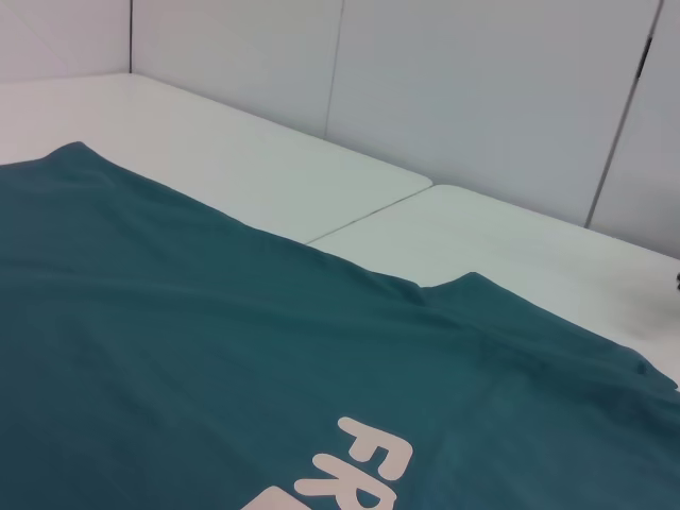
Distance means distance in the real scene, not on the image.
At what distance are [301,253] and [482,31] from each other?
40.3cm

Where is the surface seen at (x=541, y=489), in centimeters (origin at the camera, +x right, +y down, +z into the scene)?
(11.5, 12.7, 36.2)

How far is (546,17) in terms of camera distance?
2.452 ft

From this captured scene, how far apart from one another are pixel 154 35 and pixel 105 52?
83 mm

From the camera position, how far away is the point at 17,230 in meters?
0.537

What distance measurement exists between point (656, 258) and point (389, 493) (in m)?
0.510

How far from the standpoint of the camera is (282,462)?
0.348 metres

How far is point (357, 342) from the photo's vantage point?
18.16 inches

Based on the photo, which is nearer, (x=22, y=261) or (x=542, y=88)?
(x=22, y=261)

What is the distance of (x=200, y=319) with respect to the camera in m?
0.460

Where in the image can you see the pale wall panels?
[478, 97]

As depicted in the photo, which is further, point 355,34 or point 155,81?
point 155,81

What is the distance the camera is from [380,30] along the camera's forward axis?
860mm

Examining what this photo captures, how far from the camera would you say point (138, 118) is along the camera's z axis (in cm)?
88.5

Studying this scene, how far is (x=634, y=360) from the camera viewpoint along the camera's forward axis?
493mm

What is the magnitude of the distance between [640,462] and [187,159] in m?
0.573

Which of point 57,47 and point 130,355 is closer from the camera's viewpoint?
point 130,355

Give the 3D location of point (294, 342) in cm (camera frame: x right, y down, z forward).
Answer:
(-2.7, 5.8, 45.0)
